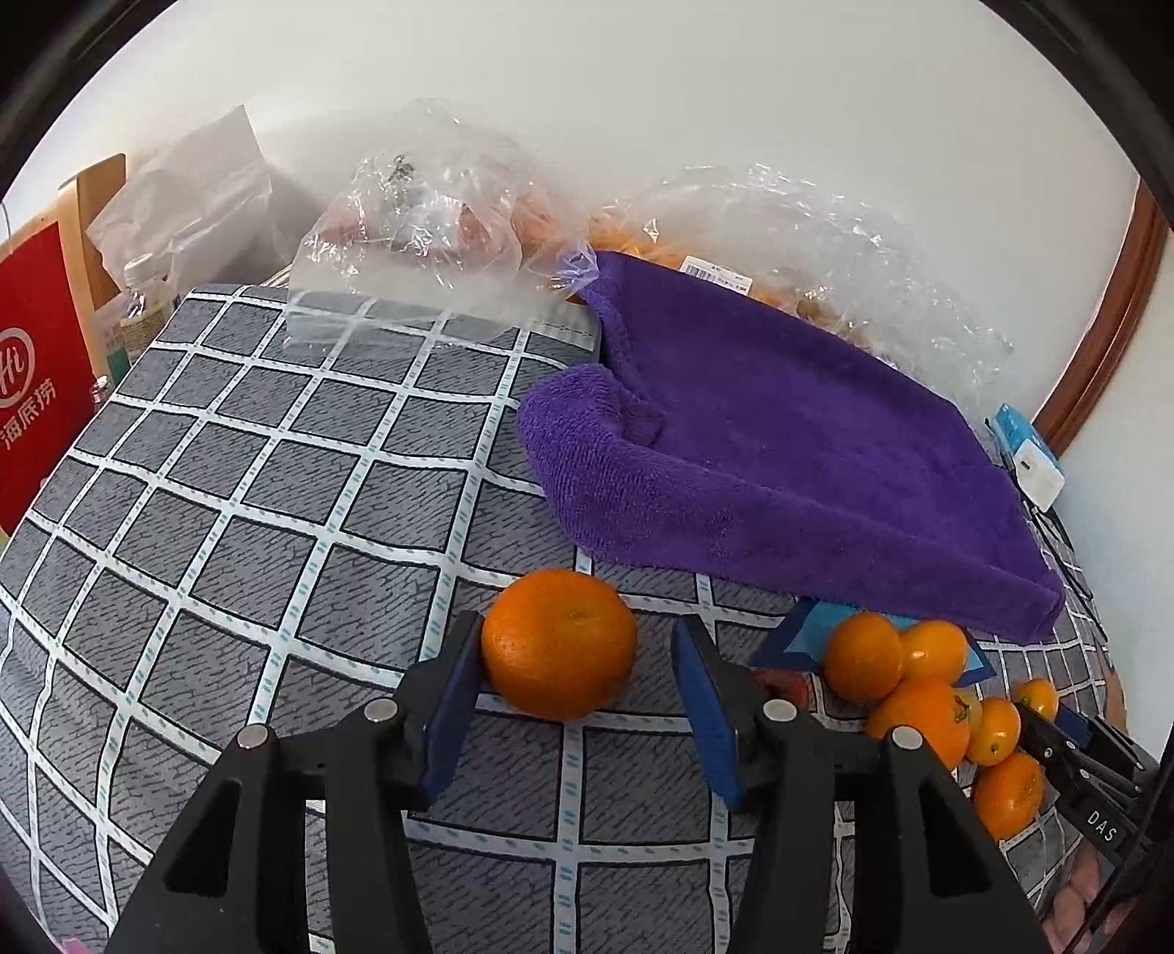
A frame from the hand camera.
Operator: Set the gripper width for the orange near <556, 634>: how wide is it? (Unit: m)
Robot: About 0.037 m, judging by the image.
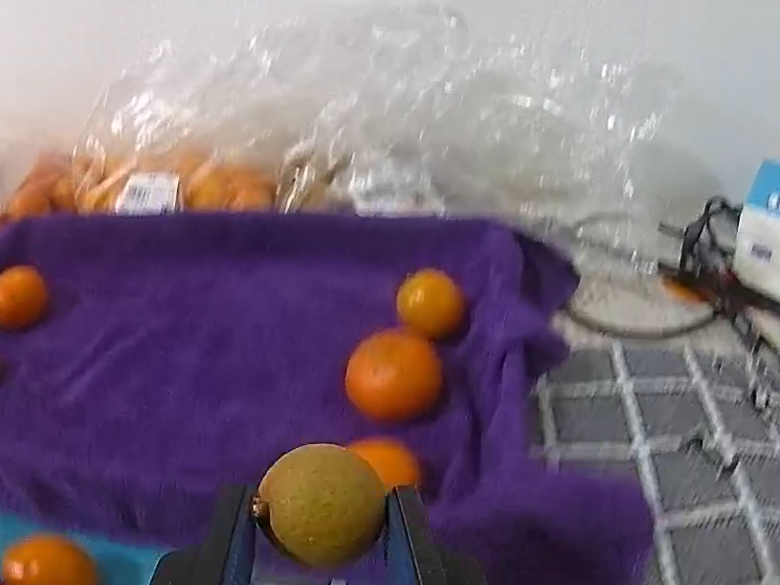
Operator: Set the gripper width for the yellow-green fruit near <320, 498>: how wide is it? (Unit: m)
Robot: About 0.024 m, judging by the image.
